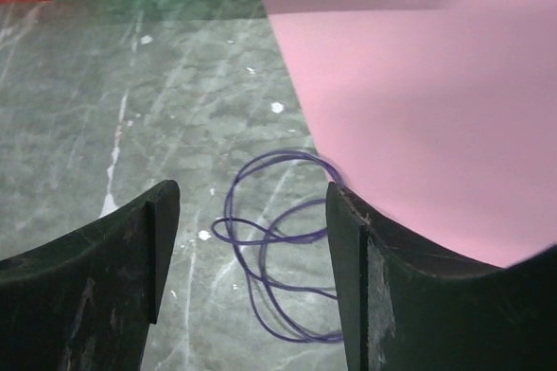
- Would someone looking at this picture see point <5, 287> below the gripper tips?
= yes
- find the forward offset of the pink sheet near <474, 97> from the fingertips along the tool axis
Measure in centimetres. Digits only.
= 7.1
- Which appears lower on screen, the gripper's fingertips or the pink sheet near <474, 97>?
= the gripper's fingertips
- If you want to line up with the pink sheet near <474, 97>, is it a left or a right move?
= right
